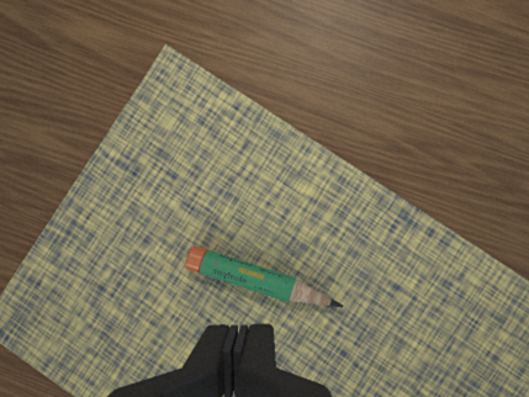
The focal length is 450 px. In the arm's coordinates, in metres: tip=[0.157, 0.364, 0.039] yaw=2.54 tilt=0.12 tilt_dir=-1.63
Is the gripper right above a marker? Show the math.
Marker: at (253, 278)
Spot straight below the gripper: (273, 277)
Gap right in the picture ≈ -0.011 m
Gap up in the picture ≈ 0.001 m
Picture right, in the arm's axes = (cos(yaw), sin(yaw)) = (cos(2.54), sin(2.54)) = (-0.824, 0.566)
Picture up, in the arm's axes = (-sin(yaw), cos(yaw)) = (-0.566, -0.824)
Move = gap right × picture right + gap up × picture up = -0.011 × (-0.824, 0.566) + 0.001 × (-0.566, -0.824) = (0.008, -0.007) m
New position = tip + move = (0.157, 0.364) + (0.008, -0.007) = (0.165, 0.357) m
Length of the move = √(0.008² + (-0.007)²) = 0.011 m
Lined up (within 0.02 m)? 0.011 < 0.02, so yes
